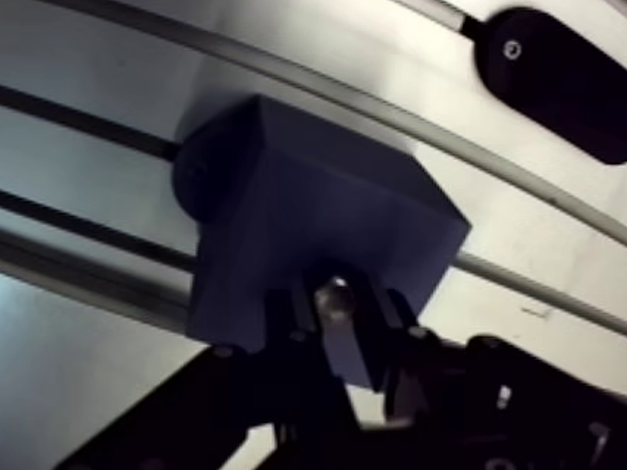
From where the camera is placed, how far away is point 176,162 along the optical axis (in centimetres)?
22.2

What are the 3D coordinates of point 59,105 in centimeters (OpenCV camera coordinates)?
(-10.8, -5.7, 22.1)

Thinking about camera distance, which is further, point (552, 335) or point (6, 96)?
point (552, 335)

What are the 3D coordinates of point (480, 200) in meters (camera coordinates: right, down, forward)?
(0.080, -0.016, 0.259)

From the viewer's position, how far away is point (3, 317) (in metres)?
0.249

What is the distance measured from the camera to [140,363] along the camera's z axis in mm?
271

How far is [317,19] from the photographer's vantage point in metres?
0.213

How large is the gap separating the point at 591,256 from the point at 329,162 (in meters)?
0.187

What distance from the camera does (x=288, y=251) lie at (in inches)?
7.00

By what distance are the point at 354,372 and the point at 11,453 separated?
0.798 ft

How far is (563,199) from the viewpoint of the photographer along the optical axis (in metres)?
0.271

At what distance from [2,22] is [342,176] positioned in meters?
0.154

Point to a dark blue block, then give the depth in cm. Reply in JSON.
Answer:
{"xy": [312, 218], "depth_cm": 17.4}

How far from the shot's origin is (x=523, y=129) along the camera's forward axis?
244mm

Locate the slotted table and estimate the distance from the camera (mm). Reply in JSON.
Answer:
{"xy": [25, 77], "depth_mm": 207}

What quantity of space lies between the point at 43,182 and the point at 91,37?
0.071m

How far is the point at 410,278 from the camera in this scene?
0.619 ft

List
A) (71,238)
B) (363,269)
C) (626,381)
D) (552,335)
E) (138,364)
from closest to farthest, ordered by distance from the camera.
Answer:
(363,269), (71,238), (138,364), (552,335), (626,381)
